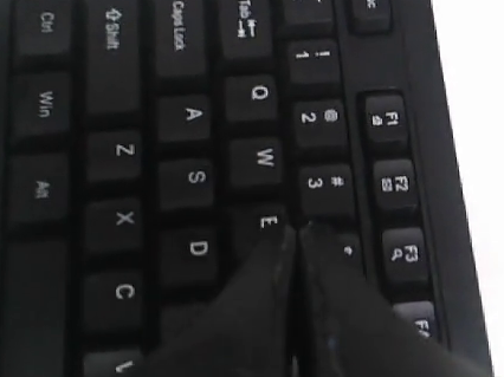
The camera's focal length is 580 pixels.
Input: To point my fingers straight at the keyboard at pixel (196,110), up or down in my image?
Output: Up
Input: how much further does the gripper need to advance to be level with the keyboard at pixel (196,110)
Output: Approximately 5.3 centimeters
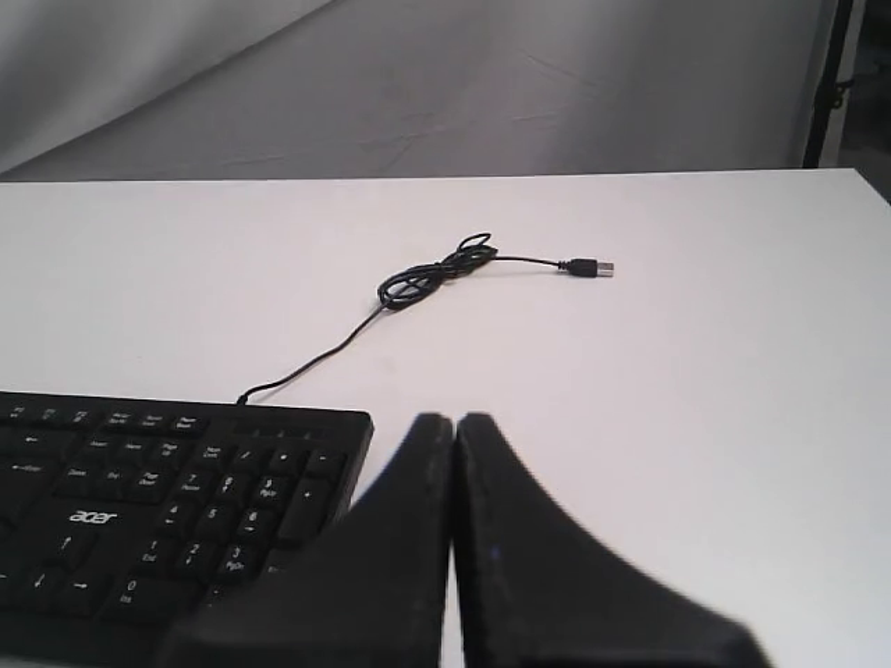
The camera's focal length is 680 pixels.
Input: how much further does the gripper need to advance to be level with the keyboard at pixel (155,487)
Output: Approximately 18.0 centimeters
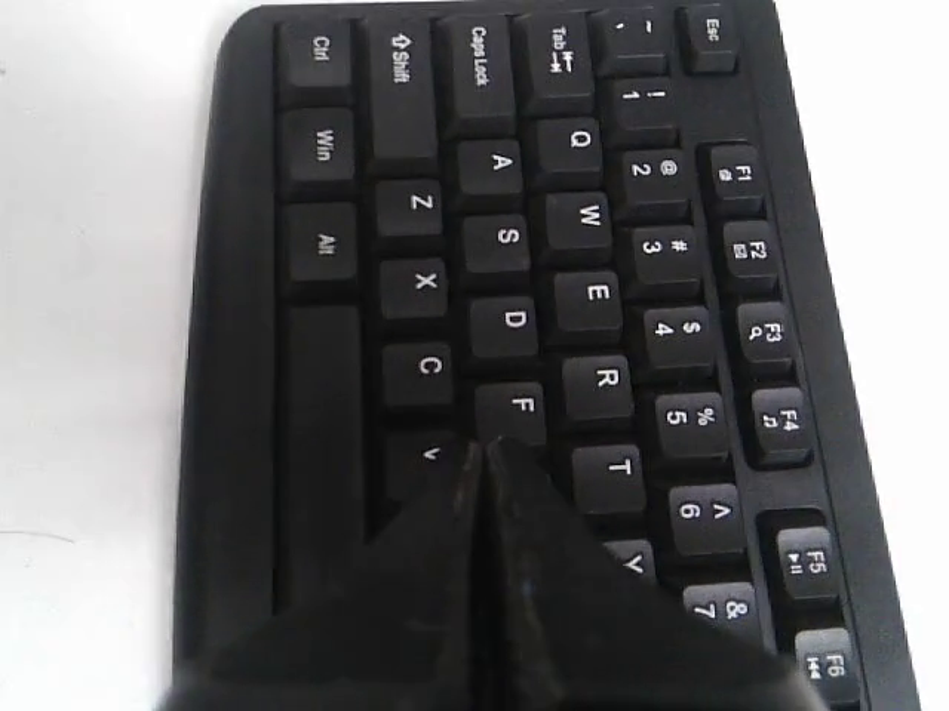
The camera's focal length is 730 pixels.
Input: how much further does the gripper need to advance to be level with the keyboard at pixel (504,239)
Output: Approximately 5.7 centimeters
